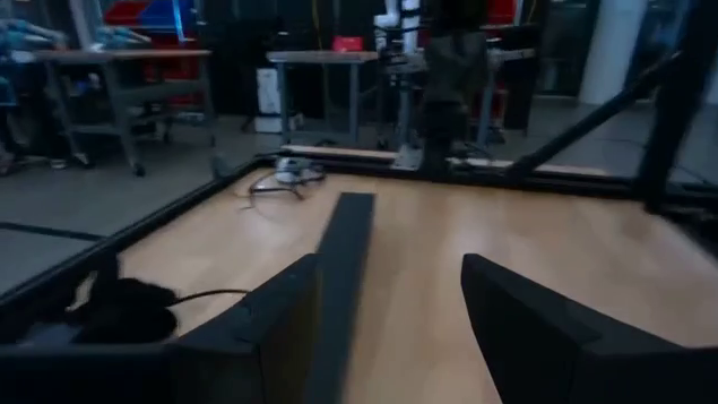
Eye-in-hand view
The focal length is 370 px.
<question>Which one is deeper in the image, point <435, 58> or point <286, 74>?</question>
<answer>point <286, 74></answer>
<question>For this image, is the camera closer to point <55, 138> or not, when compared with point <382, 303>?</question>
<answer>no</answer>
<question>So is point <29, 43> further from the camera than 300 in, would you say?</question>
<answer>no</answer>
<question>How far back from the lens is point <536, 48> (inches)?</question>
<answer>16.7</answer>
